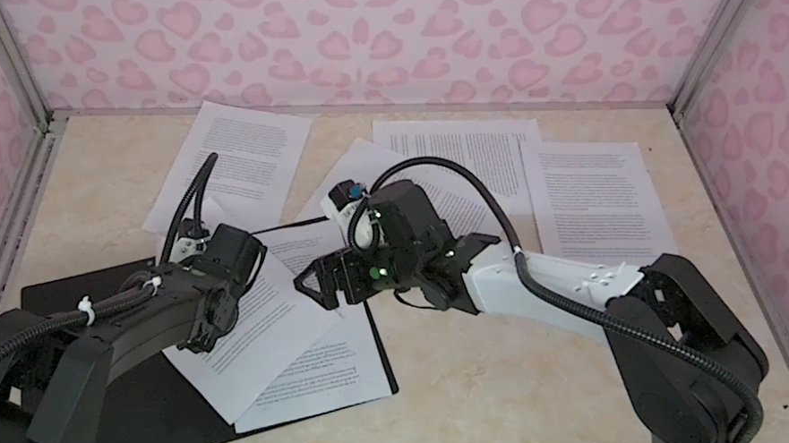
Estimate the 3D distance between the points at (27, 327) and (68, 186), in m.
0.69
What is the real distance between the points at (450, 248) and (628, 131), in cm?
66.2
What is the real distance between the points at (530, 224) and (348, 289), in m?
0.40
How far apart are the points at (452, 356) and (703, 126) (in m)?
0.68
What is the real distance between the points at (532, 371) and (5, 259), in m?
0.82
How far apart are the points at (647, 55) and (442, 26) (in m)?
0.38
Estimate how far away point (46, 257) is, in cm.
104.9
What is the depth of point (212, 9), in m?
1.11
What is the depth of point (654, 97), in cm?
126.3
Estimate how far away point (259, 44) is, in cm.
116.1
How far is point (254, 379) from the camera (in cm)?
90.7
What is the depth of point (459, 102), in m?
1.26
